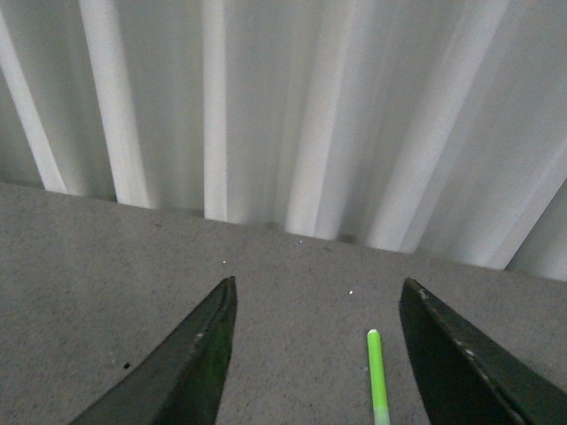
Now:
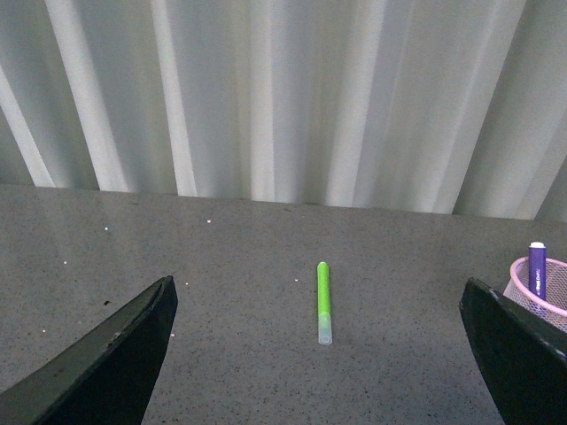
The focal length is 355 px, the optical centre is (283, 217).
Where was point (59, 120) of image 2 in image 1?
[79, 122]
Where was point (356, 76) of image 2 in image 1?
[434, 116]
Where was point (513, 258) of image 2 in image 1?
out of view
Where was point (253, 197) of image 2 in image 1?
[289, 229]
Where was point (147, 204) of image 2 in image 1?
[171, 226]
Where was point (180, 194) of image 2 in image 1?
[207, 217]
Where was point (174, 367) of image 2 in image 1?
out of view
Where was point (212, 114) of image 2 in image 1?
[256, 136]
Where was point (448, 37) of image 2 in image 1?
[548, 82]
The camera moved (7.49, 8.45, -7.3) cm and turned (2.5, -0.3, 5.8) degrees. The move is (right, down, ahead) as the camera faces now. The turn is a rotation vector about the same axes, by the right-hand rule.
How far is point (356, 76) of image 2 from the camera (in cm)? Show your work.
Same point in image 1: (434, 116)
Lens distortion: small
Without the rotation = (434, 116) rotated by (-2.5, 0.3, -5.8) degrees = (424, 118)
Shift in x = 424 - 356 = 68 px
Pixels from centre = 424 - 283 = 141 px
Depth = (focal length × move right - pixels from centre × move ahead) / shift = (355 × 7.49 - 141 × (-7.3)) / 68 = (2658.95 - (-1029.3)) / 68 = 3688.25 / 68 = 54.2 cm
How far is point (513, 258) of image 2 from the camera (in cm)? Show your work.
Same point in image 1: out of view, so can't triangulate
Depth ≈ 56.3 cm
